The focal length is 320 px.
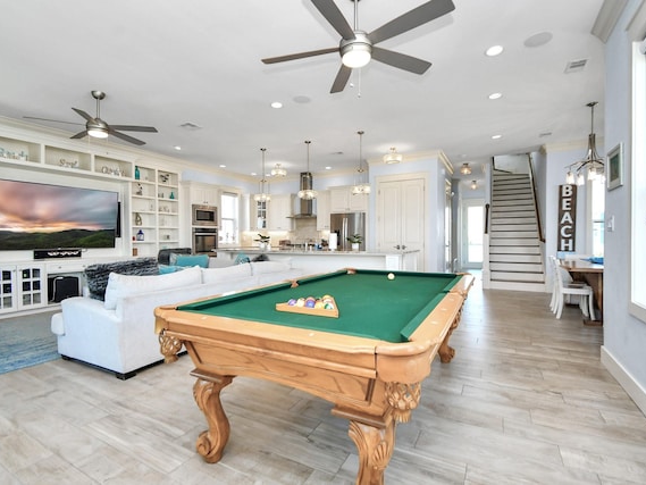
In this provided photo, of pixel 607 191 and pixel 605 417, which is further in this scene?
pixel 607 191

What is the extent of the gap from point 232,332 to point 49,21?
3.21 meters

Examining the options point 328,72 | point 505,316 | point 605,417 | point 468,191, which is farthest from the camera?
point 468,191

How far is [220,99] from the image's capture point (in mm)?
4238

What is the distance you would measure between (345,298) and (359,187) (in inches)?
166

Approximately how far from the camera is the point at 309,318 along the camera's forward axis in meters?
1.52

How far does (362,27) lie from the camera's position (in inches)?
112

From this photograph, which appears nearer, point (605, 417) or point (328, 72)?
point (605, 417)

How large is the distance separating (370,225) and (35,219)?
620 cm

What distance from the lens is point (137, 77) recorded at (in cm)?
364

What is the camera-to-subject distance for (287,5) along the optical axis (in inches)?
98.9

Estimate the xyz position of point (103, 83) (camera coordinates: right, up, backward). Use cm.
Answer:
(-254, 184, -377)

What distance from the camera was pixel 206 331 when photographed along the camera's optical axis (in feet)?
4.64

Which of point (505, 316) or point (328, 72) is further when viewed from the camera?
point (505, 316)

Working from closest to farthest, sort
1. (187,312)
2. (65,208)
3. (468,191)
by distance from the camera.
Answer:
(187,312)
(65,208)
(468,191)

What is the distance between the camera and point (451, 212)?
10.2 meters

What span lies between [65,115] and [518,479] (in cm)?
638

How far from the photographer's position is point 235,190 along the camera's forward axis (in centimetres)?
888

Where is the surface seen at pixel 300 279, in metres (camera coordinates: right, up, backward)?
(-0.19, -0.31, -2.67)

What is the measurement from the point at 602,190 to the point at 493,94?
372cm

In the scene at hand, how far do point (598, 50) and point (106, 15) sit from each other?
447 centimetres

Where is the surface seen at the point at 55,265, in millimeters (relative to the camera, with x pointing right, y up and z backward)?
(-4326, -365, -5269)

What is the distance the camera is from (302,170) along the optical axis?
343 inches
